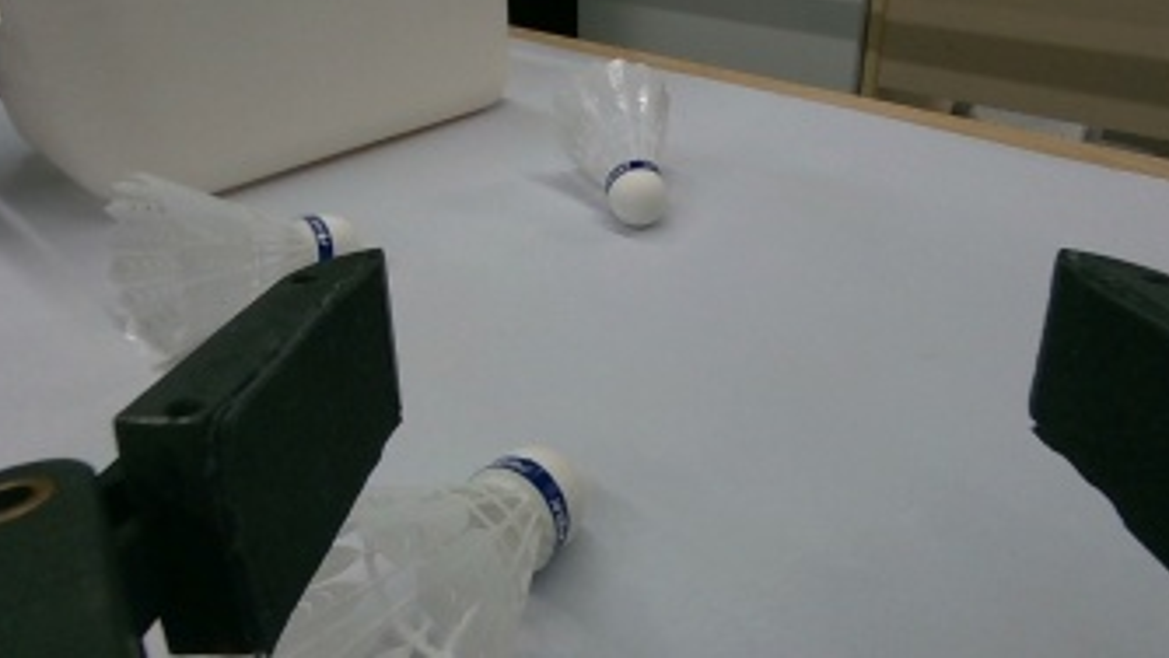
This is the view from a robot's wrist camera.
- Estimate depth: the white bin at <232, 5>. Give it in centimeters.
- About 33.9 cm.
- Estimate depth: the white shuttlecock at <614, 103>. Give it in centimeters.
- About 35.3 cm.
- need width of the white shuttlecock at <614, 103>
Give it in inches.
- Probably around 1.9 in.
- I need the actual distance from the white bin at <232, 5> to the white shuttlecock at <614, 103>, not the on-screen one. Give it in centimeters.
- About 17.6 cm, straight-line.
